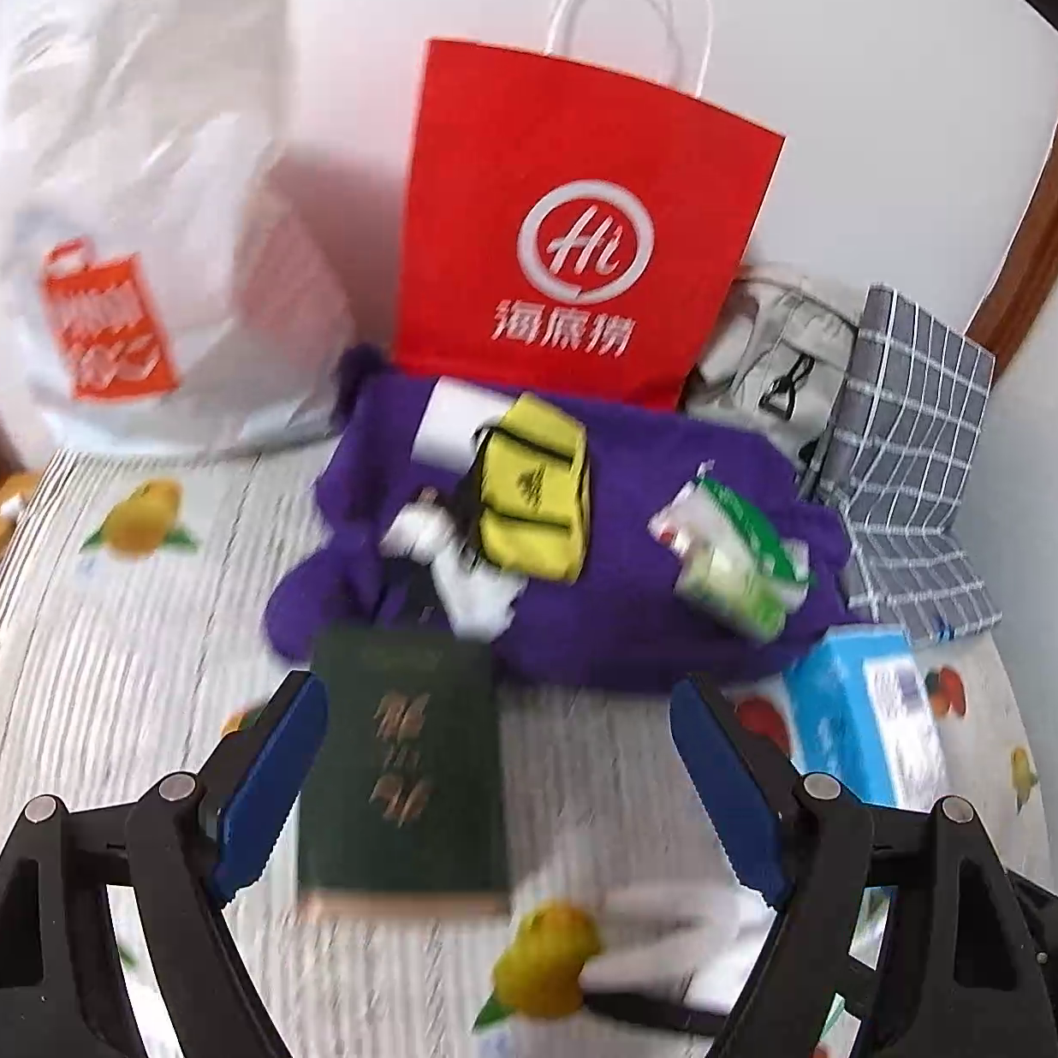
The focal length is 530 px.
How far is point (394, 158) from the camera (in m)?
0.323
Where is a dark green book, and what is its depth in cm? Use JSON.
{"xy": [406, 768], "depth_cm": 18.0}
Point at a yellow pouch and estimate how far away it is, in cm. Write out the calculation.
Position in the image: (530, 494)
Edge pixels: (529, 395), (529, 578)
Apparent size = 578 - 395 = 183 px
Real size ≈ 10.9 cm
Depth = focal length · real size / apparent size = 530 · 10.9 / 183 = 31.6 cm
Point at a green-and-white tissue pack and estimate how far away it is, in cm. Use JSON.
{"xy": [740, 562], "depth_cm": 30.8}
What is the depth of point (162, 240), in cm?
17.8
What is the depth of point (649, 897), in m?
0.214
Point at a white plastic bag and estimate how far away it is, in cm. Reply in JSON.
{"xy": [140, 246], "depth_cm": 17.5}
